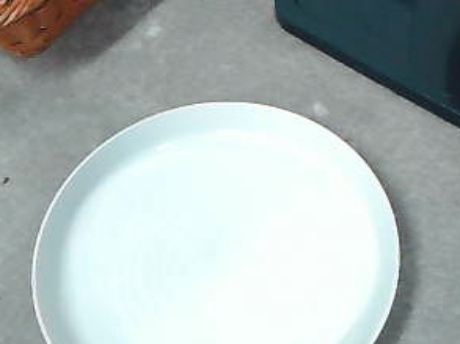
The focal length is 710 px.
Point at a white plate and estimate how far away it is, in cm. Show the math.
Location: (217, 252)
Endpoints: (33, 266), (397, 266)
Span in pixels = 397 - 33 = 364 px
Real span ≈ 18.4 cm
Depth = focal length * real span / span in pixels = 710 * 18.4 / 364 = 35.9 cm
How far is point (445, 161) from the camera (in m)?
0.379
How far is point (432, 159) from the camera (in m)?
0.380
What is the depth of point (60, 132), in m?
0.433
